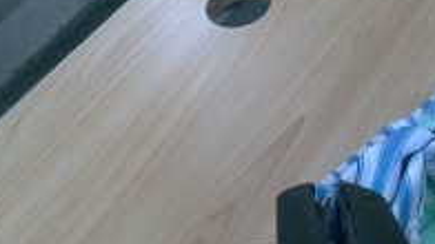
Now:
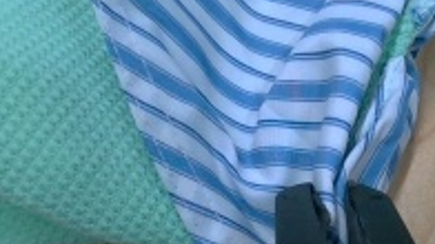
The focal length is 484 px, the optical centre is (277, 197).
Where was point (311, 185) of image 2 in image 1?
moved
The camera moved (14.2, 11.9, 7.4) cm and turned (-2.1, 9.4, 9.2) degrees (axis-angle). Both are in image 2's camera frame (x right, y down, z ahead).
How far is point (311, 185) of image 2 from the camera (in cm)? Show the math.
Match in image 1: it moved, so can't triangulate
Depth ~ 9.9 cm
